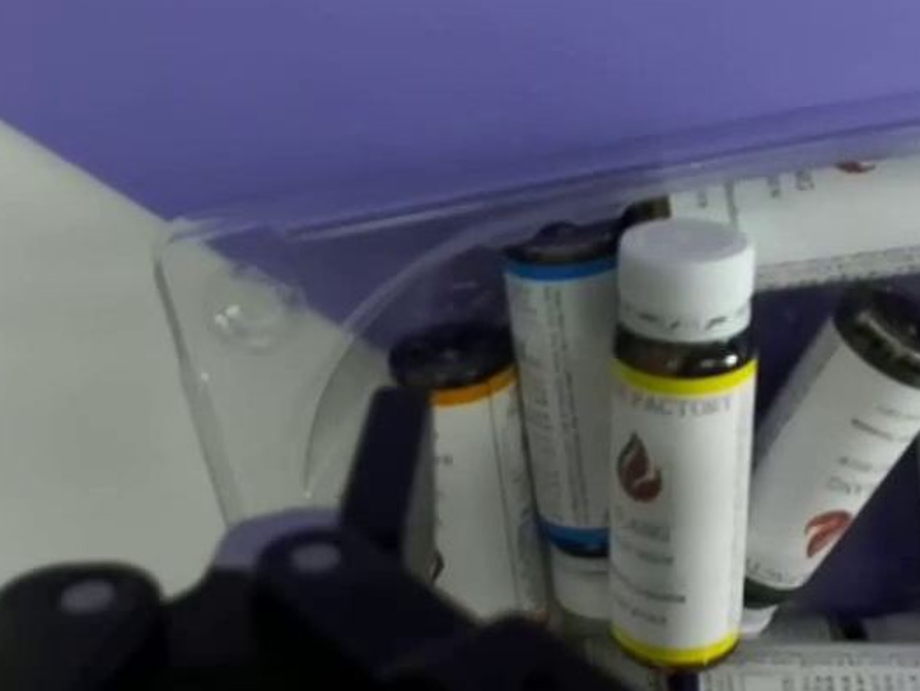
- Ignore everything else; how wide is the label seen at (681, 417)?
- Approximately 0.022 metres.
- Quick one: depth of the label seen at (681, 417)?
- The camera is 0.204 metres from the label seen at (681, 417).
